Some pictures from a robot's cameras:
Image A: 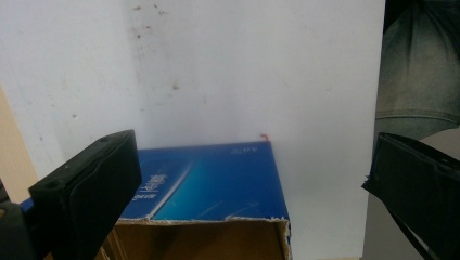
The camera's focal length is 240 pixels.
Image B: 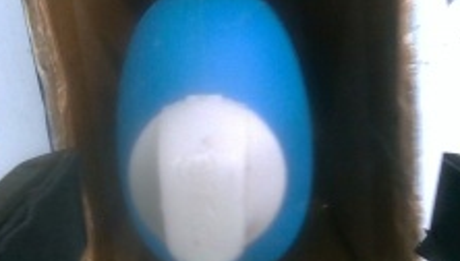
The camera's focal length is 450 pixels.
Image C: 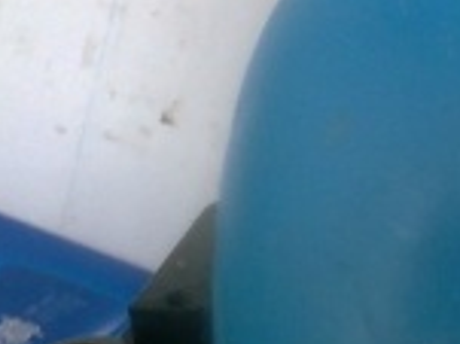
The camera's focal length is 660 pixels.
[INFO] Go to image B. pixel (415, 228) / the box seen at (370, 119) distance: 36 mm.
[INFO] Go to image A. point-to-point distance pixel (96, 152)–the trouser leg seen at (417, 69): 472 mm.
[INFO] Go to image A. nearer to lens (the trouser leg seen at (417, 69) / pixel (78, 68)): Pixel (78, 68).
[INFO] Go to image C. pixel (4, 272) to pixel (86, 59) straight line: 111 mm.
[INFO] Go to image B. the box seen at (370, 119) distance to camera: 140 mm.
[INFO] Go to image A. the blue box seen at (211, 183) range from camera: 223 mm.
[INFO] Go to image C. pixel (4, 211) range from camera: 394 mm.
